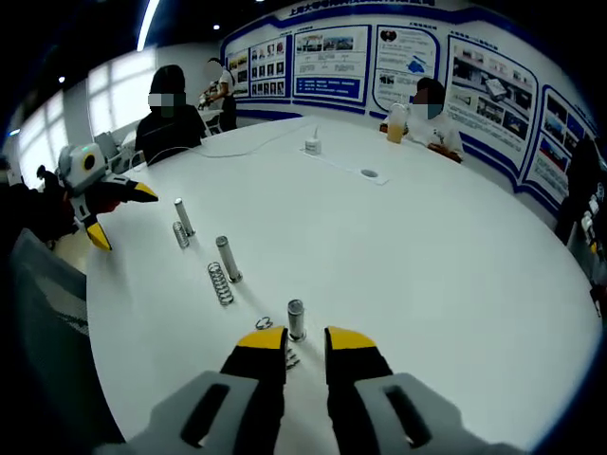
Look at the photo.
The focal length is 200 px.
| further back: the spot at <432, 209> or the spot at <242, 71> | spot at <242, 71> |
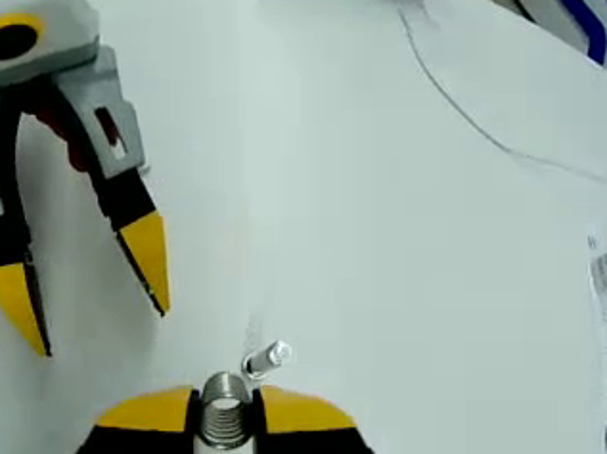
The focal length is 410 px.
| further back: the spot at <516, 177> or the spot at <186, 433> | spot at <516, 177> |
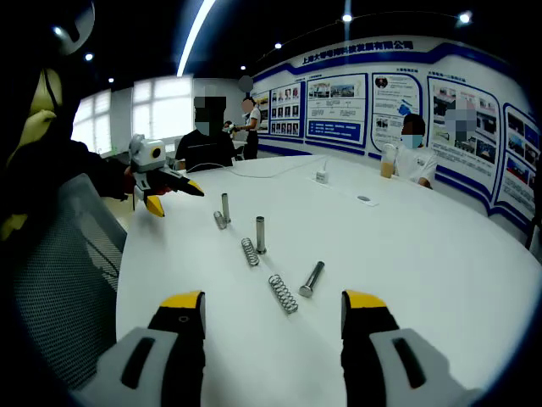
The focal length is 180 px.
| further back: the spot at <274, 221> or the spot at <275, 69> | spot at <275, 69> |
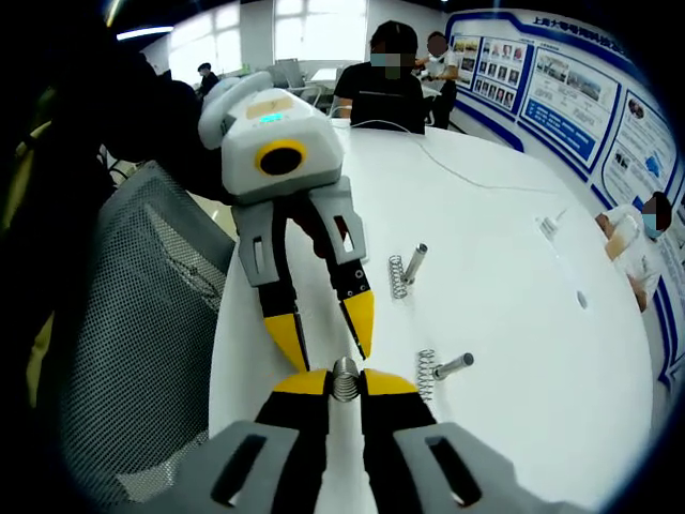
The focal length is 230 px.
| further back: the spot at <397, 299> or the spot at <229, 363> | spot at <397, 299> |
